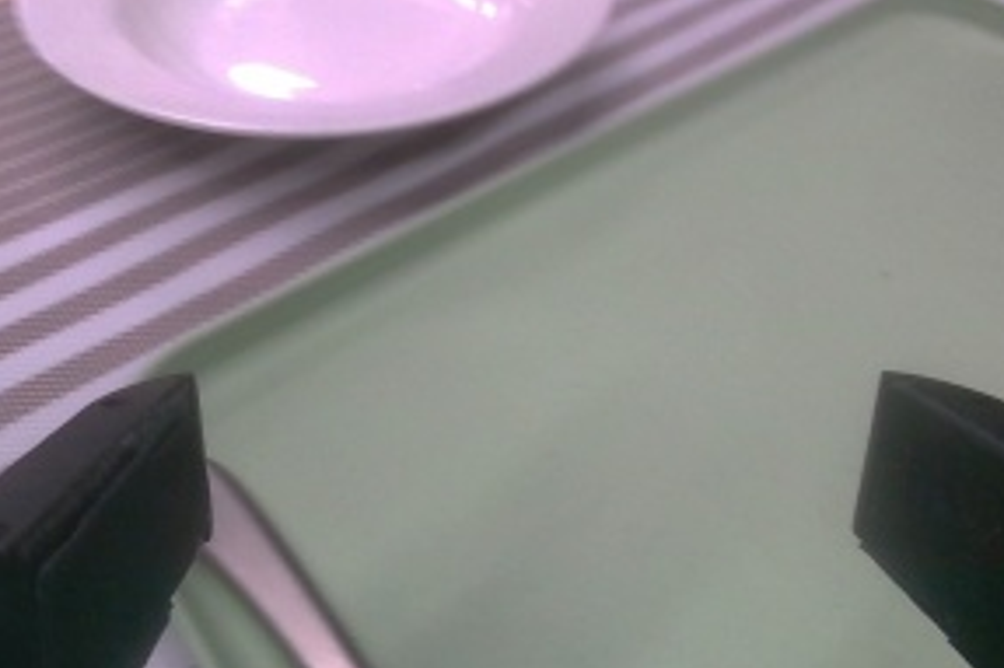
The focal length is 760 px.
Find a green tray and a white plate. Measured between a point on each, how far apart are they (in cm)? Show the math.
Green tray: at (540, 414), depth ≈ 19.4 cm
White plate: at (267, 36), depth ≈ 29.7 cm
Offset in the image plane ≈ 17.0 cm
Depth offset = 29.7 − 19.4 = 10.3 cm
Straight-line distance = √(offset in the image plane² + depth offset²) = √(17.0² + 10.3²) = 19.9 cm
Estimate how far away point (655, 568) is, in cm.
17.0
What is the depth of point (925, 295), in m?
0.224
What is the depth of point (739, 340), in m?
0.211
